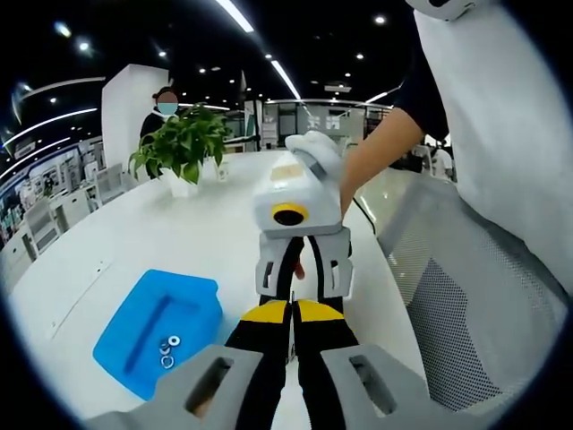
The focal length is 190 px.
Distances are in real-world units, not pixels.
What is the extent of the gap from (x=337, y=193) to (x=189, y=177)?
0.556 meters

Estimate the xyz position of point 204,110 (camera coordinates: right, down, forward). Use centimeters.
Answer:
(-31.5, -38.6, 56.5)

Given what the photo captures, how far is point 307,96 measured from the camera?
16.339 feet

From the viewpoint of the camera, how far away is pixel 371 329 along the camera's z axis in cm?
18.8

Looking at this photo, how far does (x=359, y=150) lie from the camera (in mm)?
227

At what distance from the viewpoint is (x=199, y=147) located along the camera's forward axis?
540mm

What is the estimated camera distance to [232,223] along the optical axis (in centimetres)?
44.7

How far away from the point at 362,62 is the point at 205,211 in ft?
15.232

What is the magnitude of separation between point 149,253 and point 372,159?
1.490 feet

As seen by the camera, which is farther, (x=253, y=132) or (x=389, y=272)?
(x=253, y=132)

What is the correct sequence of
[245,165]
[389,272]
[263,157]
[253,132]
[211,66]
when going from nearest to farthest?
[389,272] → [245,165] → [263,157] → [253,132] → [211,66]

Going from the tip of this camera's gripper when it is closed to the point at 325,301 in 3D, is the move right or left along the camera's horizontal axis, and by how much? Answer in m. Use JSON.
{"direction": "right", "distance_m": 0.026}

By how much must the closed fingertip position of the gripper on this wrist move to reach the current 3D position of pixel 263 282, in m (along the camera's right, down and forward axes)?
(-0.029, 0.006, 0.058)

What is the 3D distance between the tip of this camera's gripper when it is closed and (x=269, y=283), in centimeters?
6.2

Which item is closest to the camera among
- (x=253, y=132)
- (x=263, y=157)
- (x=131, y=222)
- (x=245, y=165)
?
(x=131, y=222)

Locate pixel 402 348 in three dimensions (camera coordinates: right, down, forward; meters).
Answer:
(0.132, 0.156, 0.153)

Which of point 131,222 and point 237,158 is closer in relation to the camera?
point 131,222

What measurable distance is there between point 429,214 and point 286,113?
18.954ft

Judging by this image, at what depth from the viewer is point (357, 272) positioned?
0.934ft

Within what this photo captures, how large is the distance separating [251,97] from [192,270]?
18.594ft

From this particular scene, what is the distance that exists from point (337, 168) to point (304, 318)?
0.109 m

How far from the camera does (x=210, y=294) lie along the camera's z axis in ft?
0.627

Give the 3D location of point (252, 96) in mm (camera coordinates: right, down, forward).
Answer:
(-1108, -3439, 4590)

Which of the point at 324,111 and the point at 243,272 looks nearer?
the point at 243,272

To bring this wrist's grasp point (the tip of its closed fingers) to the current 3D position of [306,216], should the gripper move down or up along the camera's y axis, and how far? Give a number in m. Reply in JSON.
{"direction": "up", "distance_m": 0.058}

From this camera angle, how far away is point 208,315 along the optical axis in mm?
179

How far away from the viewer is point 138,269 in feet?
0.900
